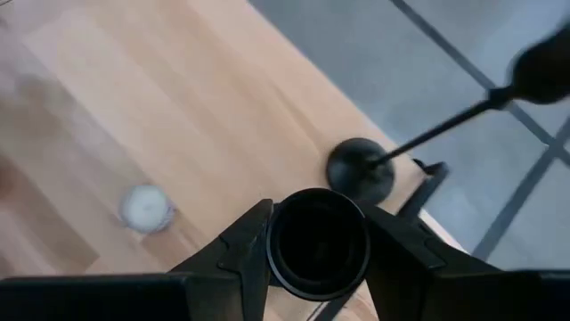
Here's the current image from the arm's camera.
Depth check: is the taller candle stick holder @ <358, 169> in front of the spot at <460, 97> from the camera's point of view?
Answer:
Yes.
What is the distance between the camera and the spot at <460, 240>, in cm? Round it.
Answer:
137 centimetres.
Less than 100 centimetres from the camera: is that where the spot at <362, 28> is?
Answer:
No.
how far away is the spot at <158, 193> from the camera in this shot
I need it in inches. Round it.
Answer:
14 inches.
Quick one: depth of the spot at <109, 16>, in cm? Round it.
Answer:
28 centimetres.
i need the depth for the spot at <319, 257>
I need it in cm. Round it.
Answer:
10 centimetres.
